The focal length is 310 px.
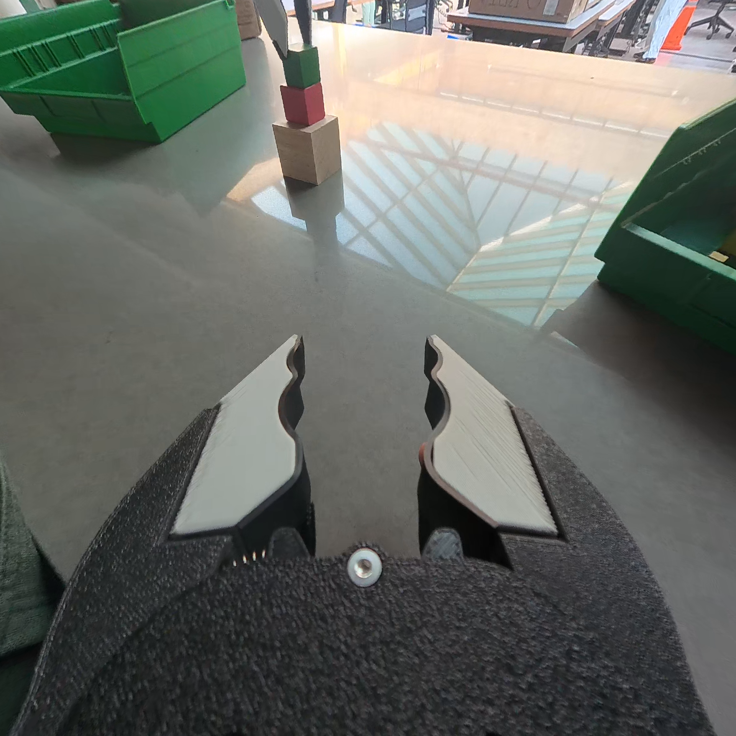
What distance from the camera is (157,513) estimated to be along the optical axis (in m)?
0.063

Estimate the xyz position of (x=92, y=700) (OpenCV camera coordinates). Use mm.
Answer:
(-34, 42, 39)

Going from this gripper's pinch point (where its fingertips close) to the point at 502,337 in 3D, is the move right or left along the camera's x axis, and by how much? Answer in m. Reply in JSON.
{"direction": "right", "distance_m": 0.097}

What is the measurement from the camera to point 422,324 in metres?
0.232

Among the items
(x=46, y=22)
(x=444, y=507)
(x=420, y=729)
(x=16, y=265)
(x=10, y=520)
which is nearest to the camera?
(x=420, y=729)

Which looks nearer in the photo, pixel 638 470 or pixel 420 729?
pixel 420 729

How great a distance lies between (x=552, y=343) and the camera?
8.63 inches

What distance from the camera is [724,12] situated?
4259 millimetres

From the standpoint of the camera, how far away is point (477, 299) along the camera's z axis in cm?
24.6

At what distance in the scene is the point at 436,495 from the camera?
7.1cm

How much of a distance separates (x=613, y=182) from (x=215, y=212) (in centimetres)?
43.7

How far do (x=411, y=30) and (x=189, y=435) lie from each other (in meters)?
5.053

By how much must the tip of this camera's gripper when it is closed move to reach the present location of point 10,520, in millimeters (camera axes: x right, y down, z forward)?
(-178, 90, 1)

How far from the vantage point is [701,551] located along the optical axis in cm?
14.7

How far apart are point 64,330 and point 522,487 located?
1.029ft

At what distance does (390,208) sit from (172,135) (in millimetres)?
358

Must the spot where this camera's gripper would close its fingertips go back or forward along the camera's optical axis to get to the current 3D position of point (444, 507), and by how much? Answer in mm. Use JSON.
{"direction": "back", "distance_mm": 82}

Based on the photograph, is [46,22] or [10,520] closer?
[10,520]

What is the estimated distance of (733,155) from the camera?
0.270 m

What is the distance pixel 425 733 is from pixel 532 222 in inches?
14.20

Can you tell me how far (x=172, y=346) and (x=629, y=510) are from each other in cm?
29.6

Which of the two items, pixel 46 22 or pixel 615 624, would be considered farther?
pixel 46 22

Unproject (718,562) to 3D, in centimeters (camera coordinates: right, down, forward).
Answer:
(16.5, 9.1, 14.5)

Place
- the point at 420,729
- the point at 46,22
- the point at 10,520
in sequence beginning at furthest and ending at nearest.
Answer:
1. the point at 46,22
2. the point at 10,520
3. the point at 420,729

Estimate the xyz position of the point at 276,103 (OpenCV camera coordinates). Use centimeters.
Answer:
(-14.9, -43.2, 50.4)

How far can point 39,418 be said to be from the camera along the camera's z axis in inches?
7.53

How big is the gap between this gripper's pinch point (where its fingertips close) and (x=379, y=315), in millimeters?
89
